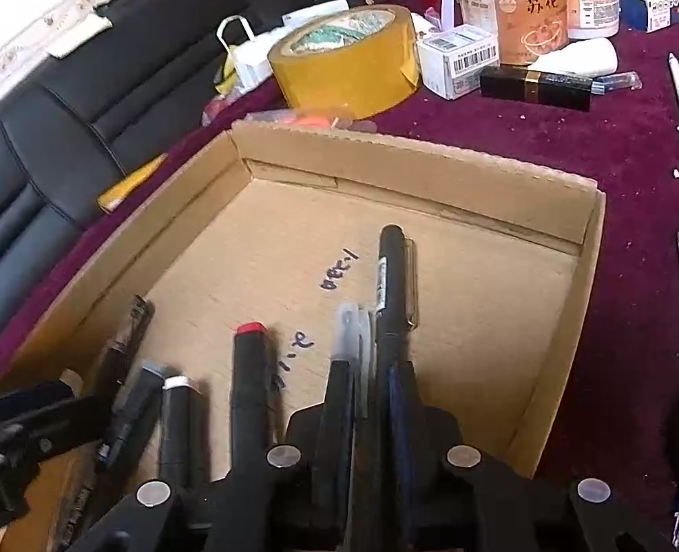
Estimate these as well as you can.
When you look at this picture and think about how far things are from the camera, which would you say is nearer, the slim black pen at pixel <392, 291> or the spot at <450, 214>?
The slim black pen at pixel <392, 291>.

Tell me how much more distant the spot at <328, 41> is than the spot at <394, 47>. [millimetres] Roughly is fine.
Around 51 mm.

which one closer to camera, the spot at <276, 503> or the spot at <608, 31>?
The spot at <276, 503>.

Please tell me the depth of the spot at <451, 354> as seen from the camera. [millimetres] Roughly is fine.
Around 149 mm.

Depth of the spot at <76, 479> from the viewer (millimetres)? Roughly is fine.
Around 137 mm.

